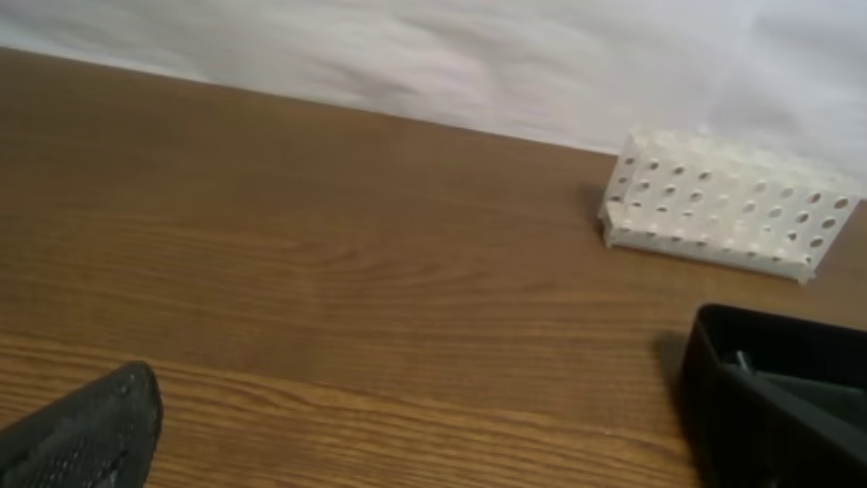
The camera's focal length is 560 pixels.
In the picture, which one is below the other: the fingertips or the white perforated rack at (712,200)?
the fingertips
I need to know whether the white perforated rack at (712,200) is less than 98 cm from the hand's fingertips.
yes
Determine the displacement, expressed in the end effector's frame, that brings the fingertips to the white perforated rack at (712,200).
21.4 cm right; 13.8 cm down; 35.3 cm forward
